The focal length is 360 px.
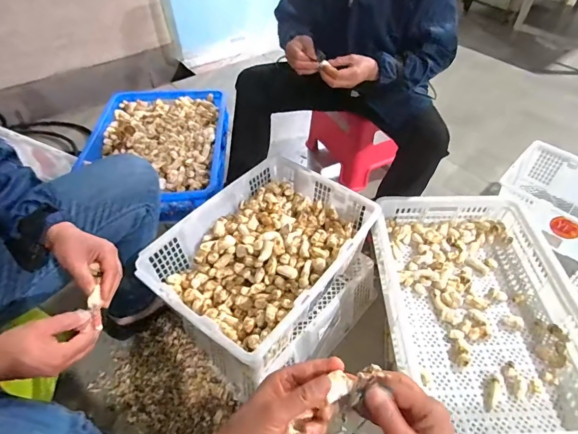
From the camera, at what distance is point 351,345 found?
39.83 inches

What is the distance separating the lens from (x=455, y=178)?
140.5 cm

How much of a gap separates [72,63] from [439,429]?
232.5 cm

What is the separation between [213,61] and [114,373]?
1.950 m

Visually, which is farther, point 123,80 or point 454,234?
point 123,80

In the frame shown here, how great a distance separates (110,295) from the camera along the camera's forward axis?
0.594 meters

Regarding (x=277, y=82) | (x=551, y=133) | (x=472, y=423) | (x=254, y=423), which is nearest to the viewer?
(x=254, y=423)

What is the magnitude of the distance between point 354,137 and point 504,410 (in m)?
0.980

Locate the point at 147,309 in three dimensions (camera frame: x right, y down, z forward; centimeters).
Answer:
(-38.0, 25.3, 101.3)

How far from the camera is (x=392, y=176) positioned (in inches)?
40.74

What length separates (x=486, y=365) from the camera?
0.755m

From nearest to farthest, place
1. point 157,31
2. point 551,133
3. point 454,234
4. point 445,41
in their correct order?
1. point 445,41
2. point 454,234
3. point 551,133
4. point 157,31

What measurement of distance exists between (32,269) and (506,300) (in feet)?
3.360

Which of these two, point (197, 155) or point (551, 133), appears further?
point (551, 133)

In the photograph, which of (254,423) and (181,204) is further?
(181,204)

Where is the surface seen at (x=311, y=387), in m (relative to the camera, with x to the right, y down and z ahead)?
(0.022, 0.157, 0.331)

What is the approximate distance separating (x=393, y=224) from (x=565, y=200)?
88.6 cm

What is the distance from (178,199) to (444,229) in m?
0.769

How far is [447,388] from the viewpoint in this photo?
0.728 metres

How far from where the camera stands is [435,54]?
90.8cm

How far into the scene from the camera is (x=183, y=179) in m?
1.107

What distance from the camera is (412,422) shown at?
1.064 feet

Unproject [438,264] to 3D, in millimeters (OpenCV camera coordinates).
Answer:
(397, 127, 918)
